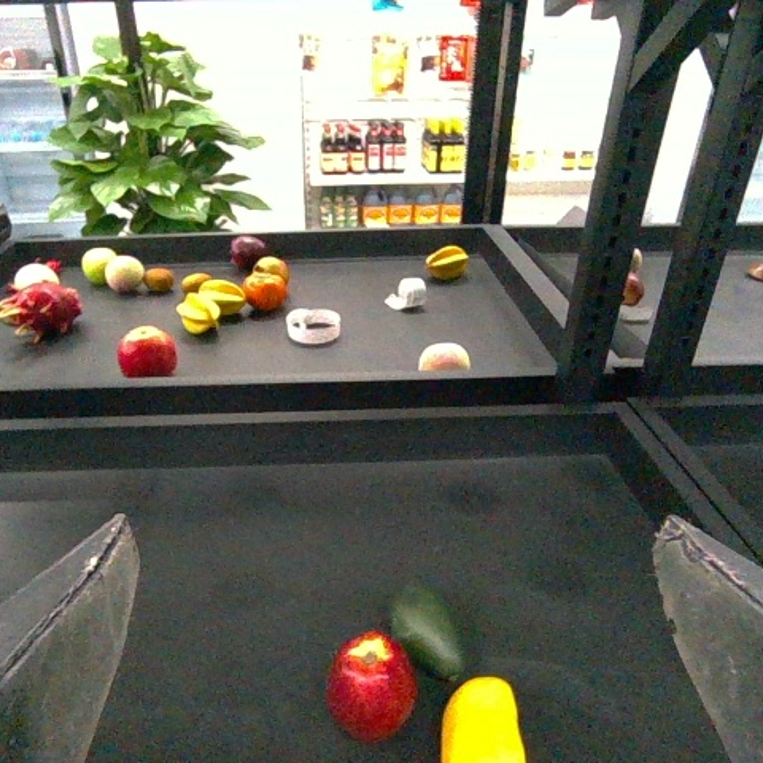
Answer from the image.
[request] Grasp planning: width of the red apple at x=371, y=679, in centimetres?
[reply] 7.2 cm
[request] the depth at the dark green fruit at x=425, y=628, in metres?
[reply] 0.567 m
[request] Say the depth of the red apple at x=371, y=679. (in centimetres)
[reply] 49.8 cm
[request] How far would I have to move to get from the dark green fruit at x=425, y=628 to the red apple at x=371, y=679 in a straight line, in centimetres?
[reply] 8.8 cm
